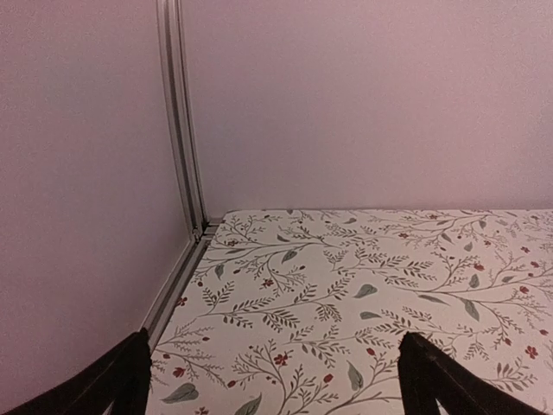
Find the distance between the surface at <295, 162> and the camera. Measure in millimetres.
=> 485 mm
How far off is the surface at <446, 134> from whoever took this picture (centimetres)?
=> 43.4 cm
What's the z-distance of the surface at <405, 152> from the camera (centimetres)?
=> 45.8 cm
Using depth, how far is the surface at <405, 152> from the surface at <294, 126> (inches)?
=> 7.6 in
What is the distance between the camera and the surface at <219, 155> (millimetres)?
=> 491 mm
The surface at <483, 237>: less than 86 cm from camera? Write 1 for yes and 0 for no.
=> 1
